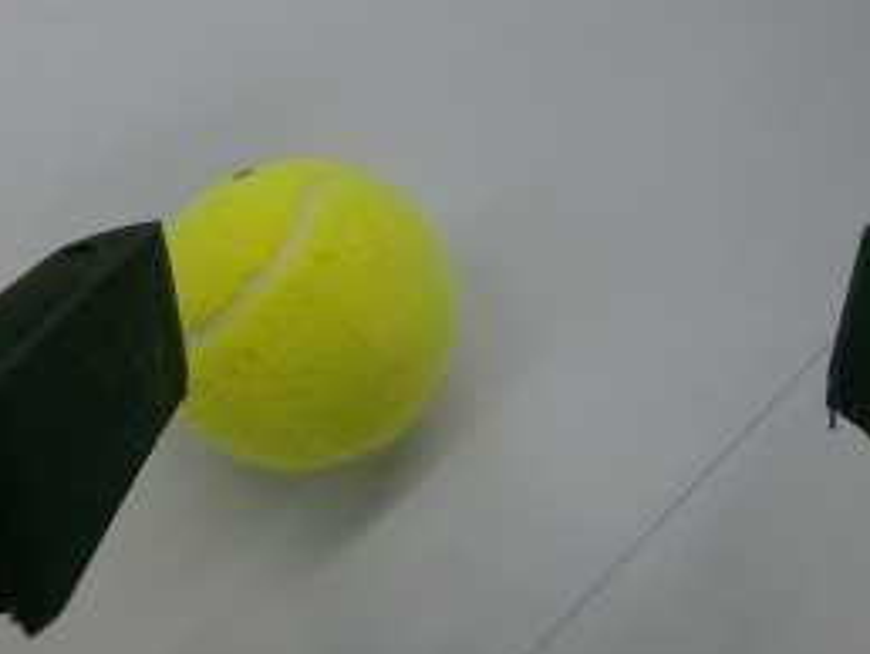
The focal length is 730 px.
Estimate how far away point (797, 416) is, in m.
0.20
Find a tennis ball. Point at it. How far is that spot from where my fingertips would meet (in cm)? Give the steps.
Where the fingertips would meet: pixel (494, 288), depth: about 10.8 cm
Tennis ball: pixel (305, 254), depth: about 13.2 cm
Ahead = object depth - fingertip depth = 13.2 - 10.8 = 2.4 cm
Right of the fingertips: about -3.3 cm
Down from the fingertips: about -0.7 cm
Straight-line distance = sqrt(ahead^2 + right^2 + down^2) = sqrt(2.4^2 + (-3.3)^2 + (-0.7)^2) = 4.1 cm
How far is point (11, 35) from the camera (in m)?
0.22
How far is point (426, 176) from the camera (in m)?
0.22
